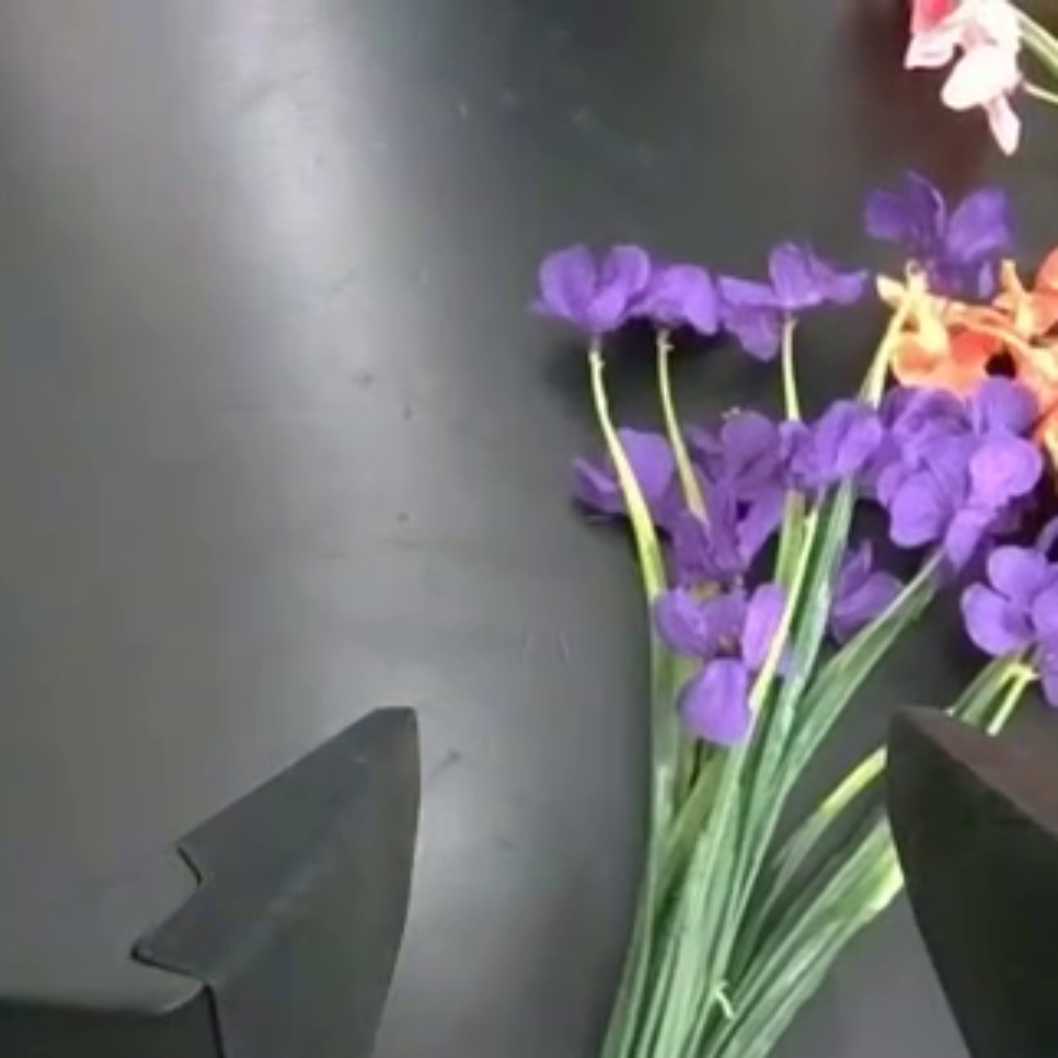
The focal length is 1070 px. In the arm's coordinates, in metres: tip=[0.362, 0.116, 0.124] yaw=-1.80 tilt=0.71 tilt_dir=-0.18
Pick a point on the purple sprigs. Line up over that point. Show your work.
Purple sprigs: at (849, 494)
Where the gripper would land: (658, 869)
Offset right in the picture ≈ 0.042 m
Offset up in the picture ≈ 0.075 m
Picture right, in the arm's axes = (cos(yaw), sin(yaw)) = (cos(-1.80), sin(-1.80)) = (-0.227, -0.974)
Picture up, in the arm's axes = (-sin(yaw), cos(yaw)) = (0.974, -0.227)
Move = offset right × picture right + offset up × picture up = 0.042 × (-0.227, -0.974) + 0.075 × (0.974, -0.227) = (0.064, -0.058) m
Target = tip + move = (0.362, 0.116) + (0.064, -0.058) = (0.426, 0.058) m
Length of the move = √(0.064² + (-0.058)²) = 0.086 m
Lined up before the move (within 0.02 m)? 0.086 ≥ 0.02, so no
